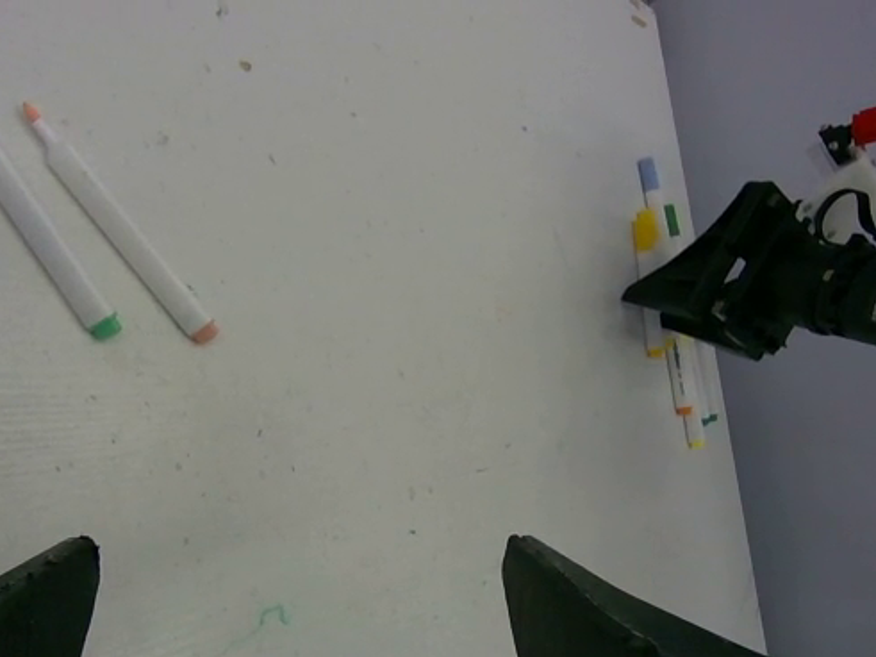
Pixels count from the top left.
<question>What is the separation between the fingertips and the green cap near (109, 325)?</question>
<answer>16.0 centimeters.</answer>
